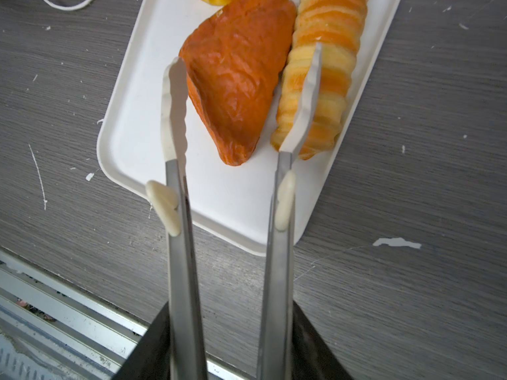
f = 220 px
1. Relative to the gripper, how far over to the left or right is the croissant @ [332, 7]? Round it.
Right by 8 centimeters
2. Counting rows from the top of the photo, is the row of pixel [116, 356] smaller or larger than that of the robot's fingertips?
Larger
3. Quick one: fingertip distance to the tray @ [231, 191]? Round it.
Roughly 12 centimeters
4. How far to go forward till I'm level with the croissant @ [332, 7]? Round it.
Roughly 14 centimeters
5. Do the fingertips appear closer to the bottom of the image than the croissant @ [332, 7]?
Yes
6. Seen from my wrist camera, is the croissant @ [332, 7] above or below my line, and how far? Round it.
Up by 12 centimeters
